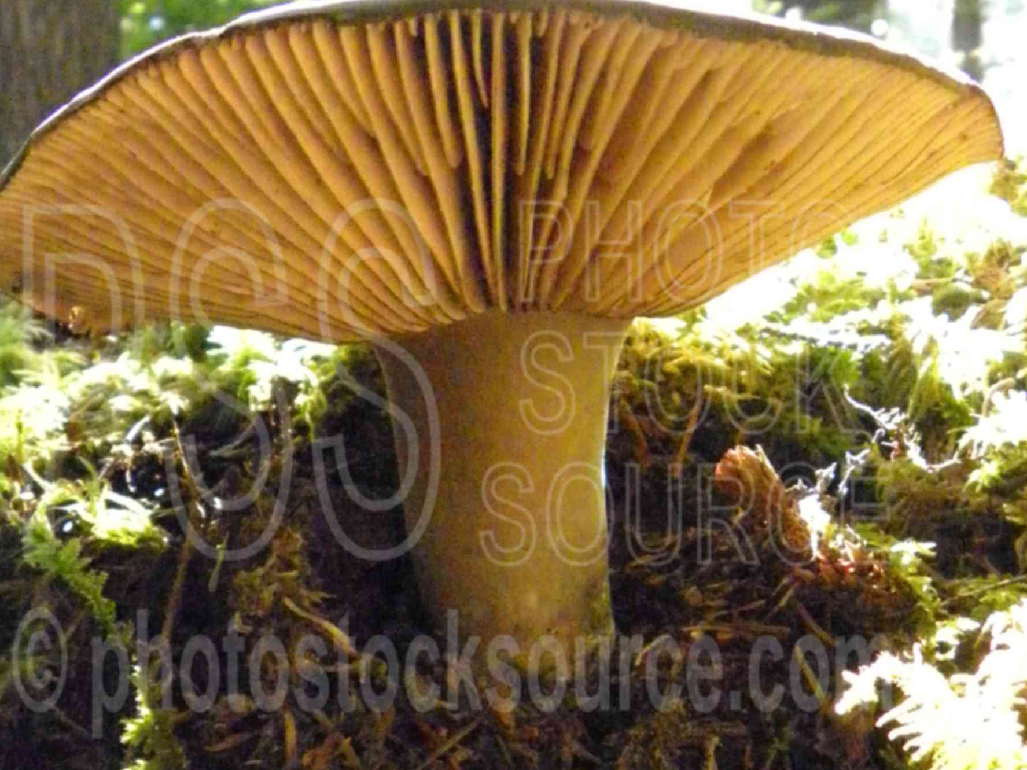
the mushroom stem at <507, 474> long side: 5 cm
